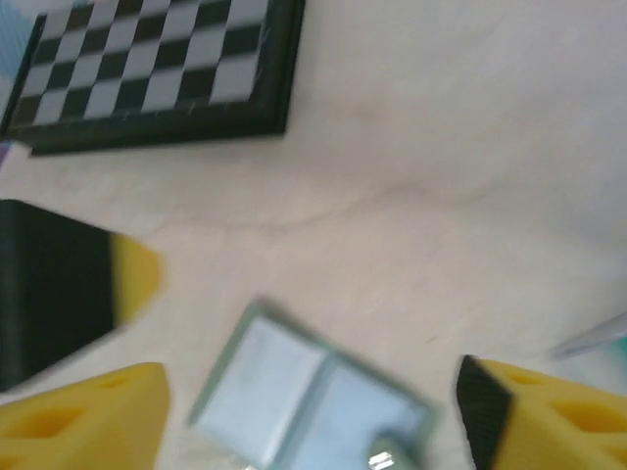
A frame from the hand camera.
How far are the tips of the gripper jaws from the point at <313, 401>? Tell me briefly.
Looks like 7.7 inches.
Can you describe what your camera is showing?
It's a blurry view of a pale surface with a black-framed checkered board in one corner, a grey-rimmed object with light panels between yellow gripper fingers, and a dark object with a yellow end off to one side.
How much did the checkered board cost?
I can't tell from the photo.
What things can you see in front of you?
I can see a checkered board, a grey-rimmed tray-like object with pale panels, a dark block-like object with a yellow end, and yellow gripper fingers, all over a pale surface.
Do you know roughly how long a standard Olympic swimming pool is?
About 50 metres.
